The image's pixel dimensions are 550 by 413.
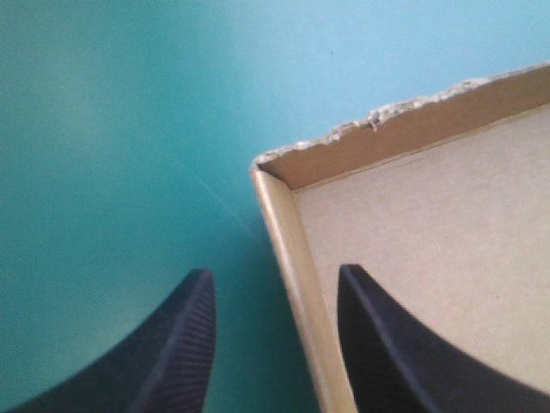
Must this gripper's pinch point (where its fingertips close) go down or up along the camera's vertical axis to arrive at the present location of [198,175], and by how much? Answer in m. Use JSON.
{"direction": "up", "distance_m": 0.037}

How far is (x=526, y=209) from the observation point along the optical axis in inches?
8.46

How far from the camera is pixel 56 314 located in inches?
9.44

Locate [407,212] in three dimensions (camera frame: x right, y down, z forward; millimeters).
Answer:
(70, 14, 220)

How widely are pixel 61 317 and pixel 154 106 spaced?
129 millimetres

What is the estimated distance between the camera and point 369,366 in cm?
8.9

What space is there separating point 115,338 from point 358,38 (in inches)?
8.47

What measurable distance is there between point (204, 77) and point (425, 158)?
0.13 meters

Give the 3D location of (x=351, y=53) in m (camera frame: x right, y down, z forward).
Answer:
(0.045, -0.074, 0.240)

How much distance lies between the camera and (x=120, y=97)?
246mm

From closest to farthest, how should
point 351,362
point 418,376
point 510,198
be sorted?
point 418,376 < point 351,362 < point 510,198

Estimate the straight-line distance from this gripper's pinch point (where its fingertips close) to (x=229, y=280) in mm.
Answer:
122

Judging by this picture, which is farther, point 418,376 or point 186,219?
point 186,219

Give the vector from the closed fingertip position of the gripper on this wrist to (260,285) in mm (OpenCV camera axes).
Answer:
(-8, 24, 115)

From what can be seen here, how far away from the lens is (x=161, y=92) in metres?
0.24

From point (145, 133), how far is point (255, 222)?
8.1cm

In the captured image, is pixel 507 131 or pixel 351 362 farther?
pixel 507 131

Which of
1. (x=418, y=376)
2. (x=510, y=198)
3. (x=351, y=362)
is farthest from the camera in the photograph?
(x=510, y=198)

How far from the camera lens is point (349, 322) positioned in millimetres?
104

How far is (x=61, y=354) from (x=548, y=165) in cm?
27.7

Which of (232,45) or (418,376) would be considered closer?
(418,376)

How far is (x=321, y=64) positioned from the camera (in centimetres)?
24.1

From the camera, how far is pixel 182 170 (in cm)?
24.4

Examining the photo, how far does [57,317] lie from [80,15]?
0.571 feet

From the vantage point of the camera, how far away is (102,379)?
0.225 feet

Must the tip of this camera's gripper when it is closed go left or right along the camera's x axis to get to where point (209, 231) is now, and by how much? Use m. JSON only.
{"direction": "left", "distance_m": 0.037}

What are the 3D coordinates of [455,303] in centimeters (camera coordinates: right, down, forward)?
(9.1, 5.8, 21.2)
